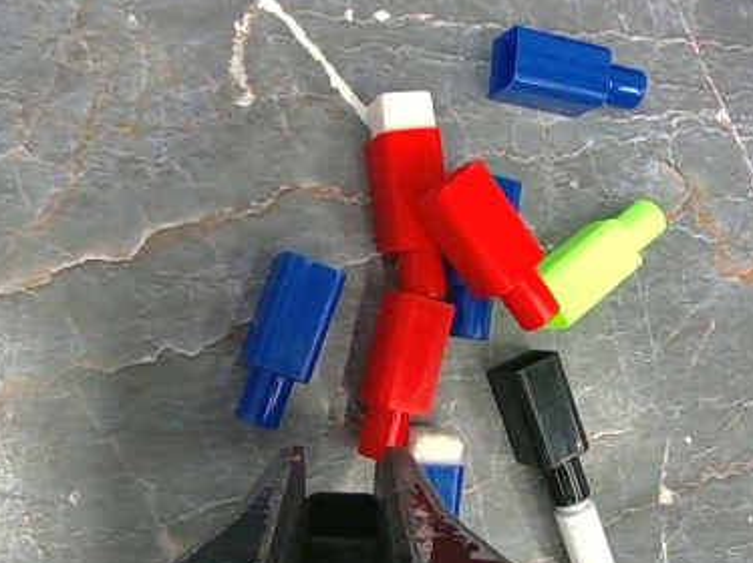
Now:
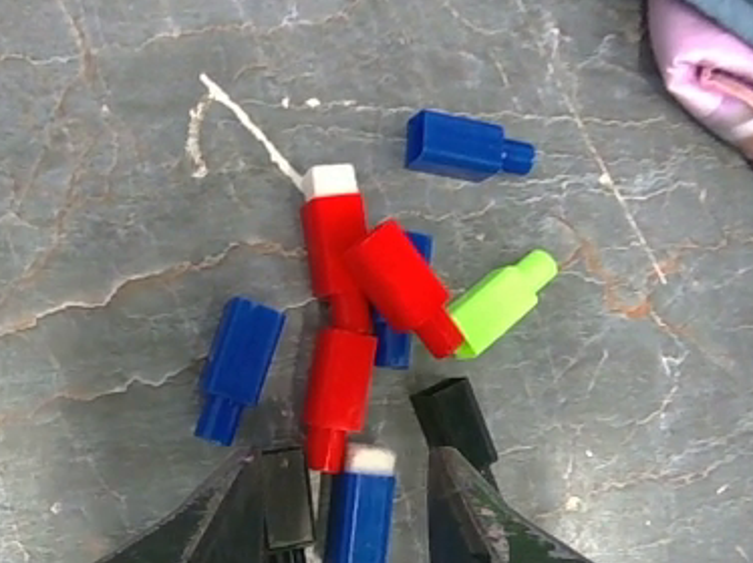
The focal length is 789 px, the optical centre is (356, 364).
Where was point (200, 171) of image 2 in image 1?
[245, 98]
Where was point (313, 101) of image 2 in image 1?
[382, 14]
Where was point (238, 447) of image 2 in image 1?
[286, 430]
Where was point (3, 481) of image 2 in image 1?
[11, 466]
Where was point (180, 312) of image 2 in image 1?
[220, 269]
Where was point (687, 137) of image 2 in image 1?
out of view
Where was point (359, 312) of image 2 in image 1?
[433, 273]
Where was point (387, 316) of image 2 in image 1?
[466, 278]
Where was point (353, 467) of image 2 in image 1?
[421, 456]
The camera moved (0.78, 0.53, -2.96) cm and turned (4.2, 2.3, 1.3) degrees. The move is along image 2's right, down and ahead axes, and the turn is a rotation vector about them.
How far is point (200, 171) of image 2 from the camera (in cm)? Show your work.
In image 1: (245, 98)
Lens distortion: small
With the camera's turn undone = (245, 98) rotated by (-4.2, -2.3, -1.3) degrees = (210, 162)
Disparity in x = 210 - 200 = 10 px
Pixels from centre = 210 - 356 = -146 px
Depth = (focal length * move right - pixels from centre * move ahead) / disparity = (789 * 0.78 - (-146) * (-2.96)) / 10 = (615.42 - 432.16) / 10 = 183.26 / 10 = 18.3 cm
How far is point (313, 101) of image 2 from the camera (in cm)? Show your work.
In image 1: (382, 14)
Lens distortion: small
With the camera's turn undone = (382, 14) rotated by (-4.2, -2.3, -1.3) degrees = (343, 81)
Disparity in x = 343 - 313 = 30 px
Pixels from centre = 343 - 356 = -13 px
Depth = (focal length * move right - pixels from centre * move ahead) / disparity = (789 * 0.78 - (-13) * (-2.96)) / 30 = (615.42 - 38.48) / 30 = 576.94 / 30 = 19.2 cm
